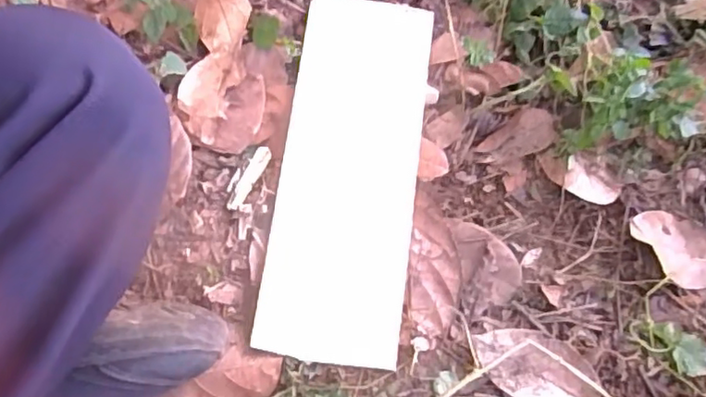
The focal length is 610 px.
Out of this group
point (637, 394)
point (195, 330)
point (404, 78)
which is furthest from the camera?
point (404, 78)

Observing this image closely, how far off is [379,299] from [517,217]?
13.4 centimetres

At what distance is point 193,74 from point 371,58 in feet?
0.506

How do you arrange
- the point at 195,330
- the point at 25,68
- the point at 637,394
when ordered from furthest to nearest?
the point at 637,394, the point at 195,330, the point at 25,68

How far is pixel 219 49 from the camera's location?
524mm

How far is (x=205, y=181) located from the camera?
498 mm

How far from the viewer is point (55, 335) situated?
30.0 cm

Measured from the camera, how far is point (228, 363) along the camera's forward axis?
0.453 meters

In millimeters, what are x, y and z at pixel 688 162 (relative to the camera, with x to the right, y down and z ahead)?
(283, -30, 516)

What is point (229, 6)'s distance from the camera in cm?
53.0

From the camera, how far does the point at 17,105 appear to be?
0.275 meters

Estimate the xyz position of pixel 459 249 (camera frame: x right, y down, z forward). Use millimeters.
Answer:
(85, 40, 488)

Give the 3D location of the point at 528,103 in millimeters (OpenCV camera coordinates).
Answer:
(152, -83, 529)

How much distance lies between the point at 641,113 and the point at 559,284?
161mm

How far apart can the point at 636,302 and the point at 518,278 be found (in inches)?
3.66

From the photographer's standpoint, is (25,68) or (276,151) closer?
(25,68)

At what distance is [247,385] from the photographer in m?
0.448

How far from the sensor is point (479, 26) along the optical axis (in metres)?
0.557

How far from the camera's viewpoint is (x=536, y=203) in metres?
0.512

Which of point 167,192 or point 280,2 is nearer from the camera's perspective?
point 167,192

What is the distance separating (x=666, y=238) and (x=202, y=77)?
405 millimetres

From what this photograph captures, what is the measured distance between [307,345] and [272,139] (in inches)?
6.78

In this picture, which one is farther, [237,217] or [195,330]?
[237,217]
